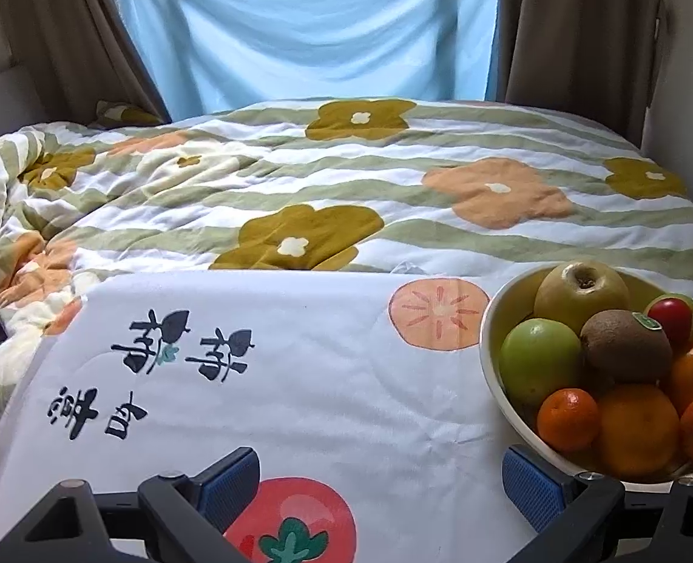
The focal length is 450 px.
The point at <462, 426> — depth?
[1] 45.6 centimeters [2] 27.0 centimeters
2
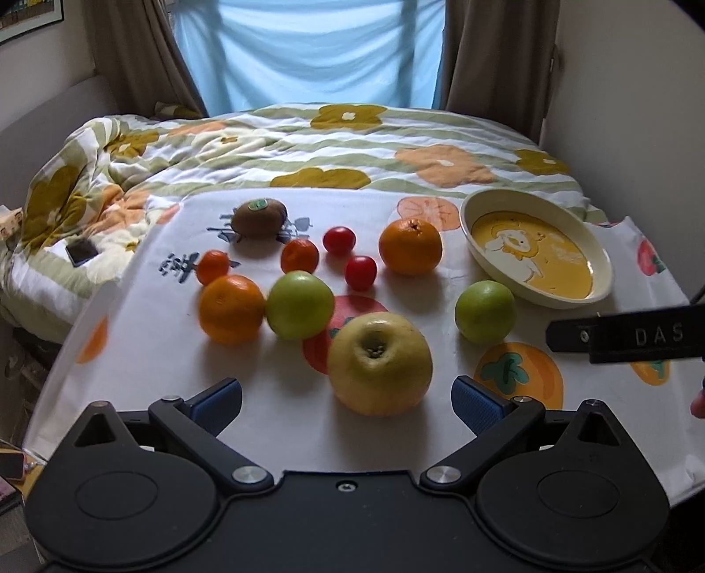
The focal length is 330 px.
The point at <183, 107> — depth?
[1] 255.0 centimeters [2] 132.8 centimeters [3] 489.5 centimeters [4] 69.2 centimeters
2
